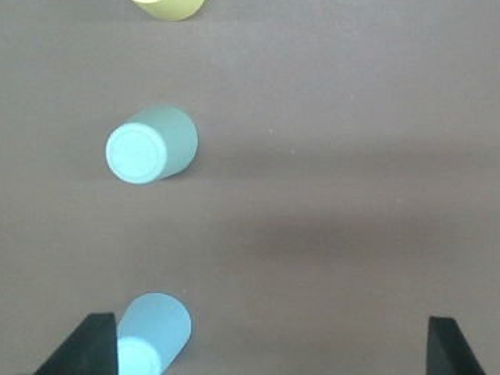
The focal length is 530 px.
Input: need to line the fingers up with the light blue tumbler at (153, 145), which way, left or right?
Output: left
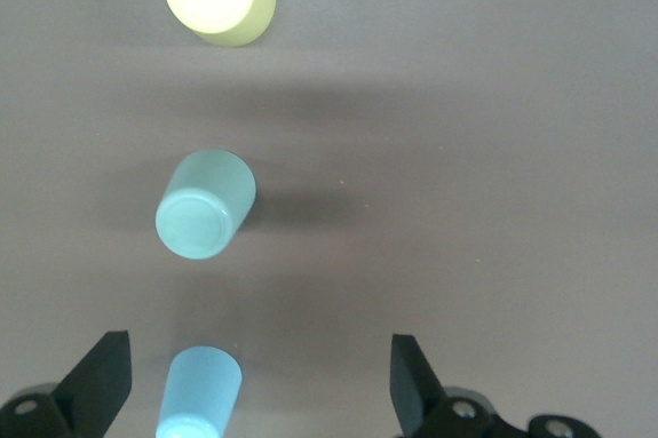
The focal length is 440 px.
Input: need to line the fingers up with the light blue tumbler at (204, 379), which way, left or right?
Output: left
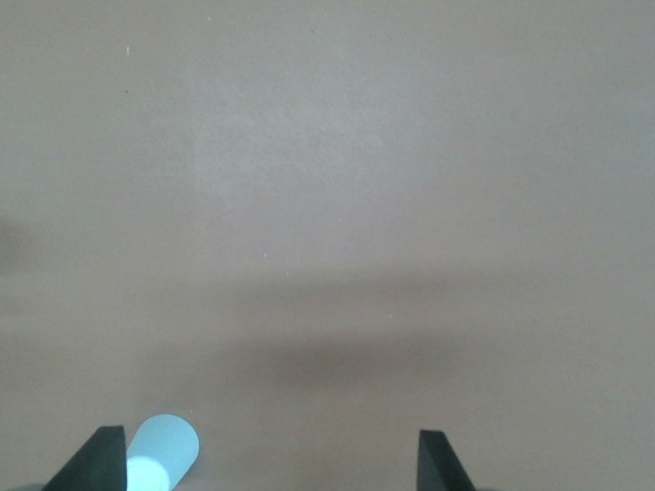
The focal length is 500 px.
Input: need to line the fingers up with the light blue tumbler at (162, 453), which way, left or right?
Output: left
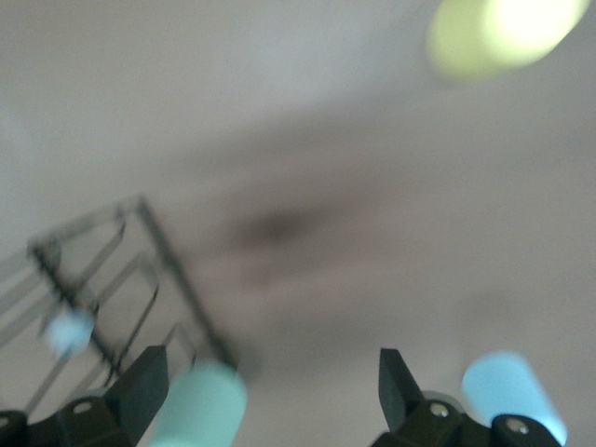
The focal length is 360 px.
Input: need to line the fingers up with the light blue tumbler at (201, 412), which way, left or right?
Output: left
